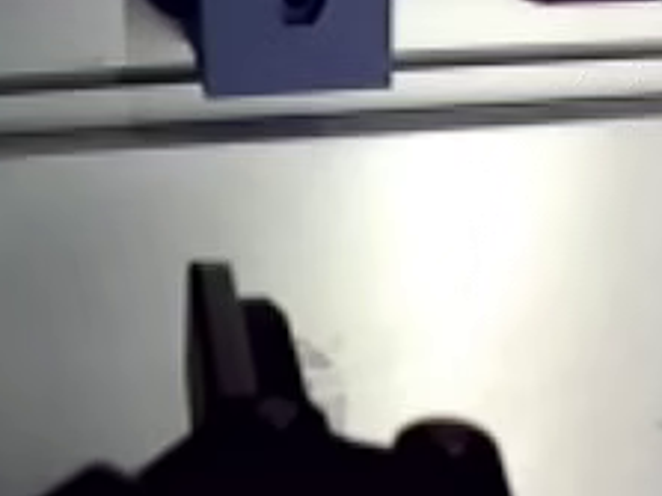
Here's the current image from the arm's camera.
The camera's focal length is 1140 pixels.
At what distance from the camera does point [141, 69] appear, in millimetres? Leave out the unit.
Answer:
503
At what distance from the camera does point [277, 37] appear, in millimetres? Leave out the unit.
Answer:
430
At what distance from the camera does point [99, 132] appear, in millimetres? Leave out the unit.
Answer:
508
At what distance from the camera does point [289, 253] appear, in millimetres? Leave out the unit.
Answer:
542
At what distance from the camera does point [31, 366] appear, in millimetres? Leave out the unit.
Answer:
545
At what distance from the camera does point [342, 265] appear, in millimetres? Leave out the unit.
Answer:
551
